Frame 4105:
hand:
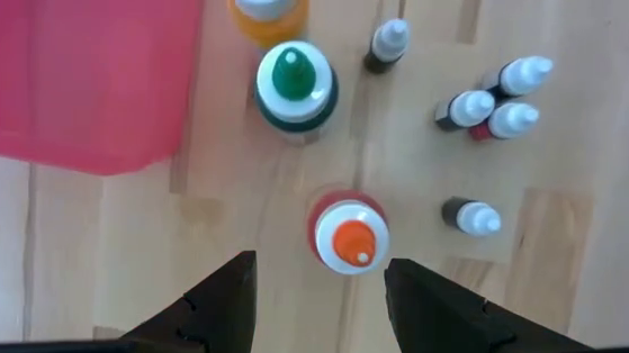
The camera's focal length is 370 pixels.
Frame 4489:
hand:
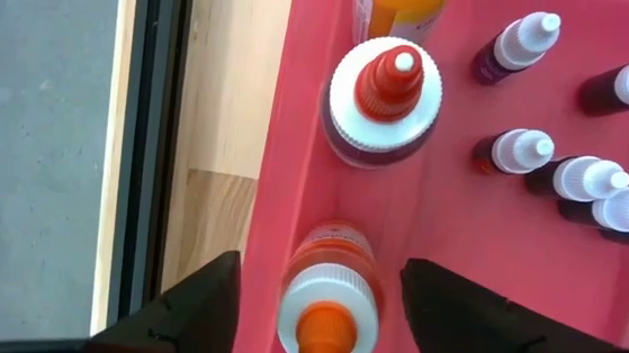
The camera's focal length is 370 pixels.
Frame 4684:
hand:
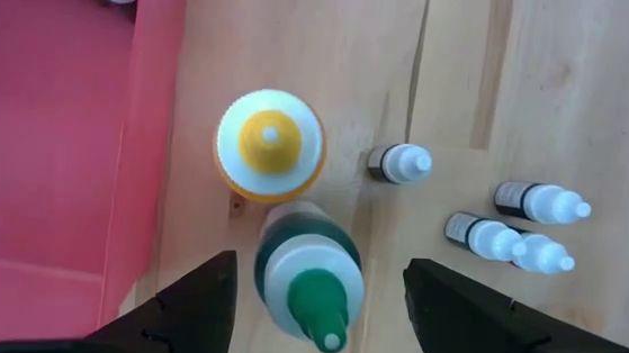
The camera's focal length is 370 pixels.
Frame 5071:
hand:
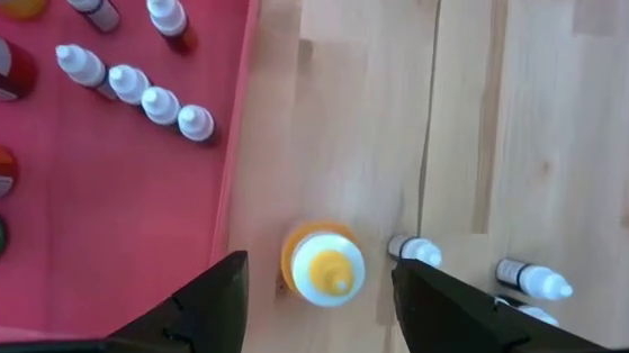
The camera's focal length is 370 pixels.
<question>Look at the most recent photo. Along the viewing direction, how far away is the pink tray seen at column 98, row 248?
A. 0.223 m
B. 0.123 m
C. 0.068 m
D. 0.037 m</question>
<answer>A</answer>
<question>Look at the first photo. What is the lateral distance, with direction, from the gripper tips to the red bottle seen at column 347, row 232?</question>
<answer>0.010 m to the right</answer>
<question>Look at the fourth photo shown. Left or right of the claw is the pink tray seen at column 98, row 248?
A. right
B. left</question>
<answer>B</answer>
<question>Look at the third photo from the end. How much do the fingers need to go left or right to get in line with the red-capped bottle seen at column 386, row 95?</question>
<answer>0.009 m to the right</answer>
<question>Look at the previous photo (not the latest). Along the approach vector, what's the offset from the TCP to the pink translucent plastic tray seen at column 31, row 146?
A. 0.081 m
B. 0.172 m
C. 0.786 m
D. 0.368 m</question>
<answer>A</answer>
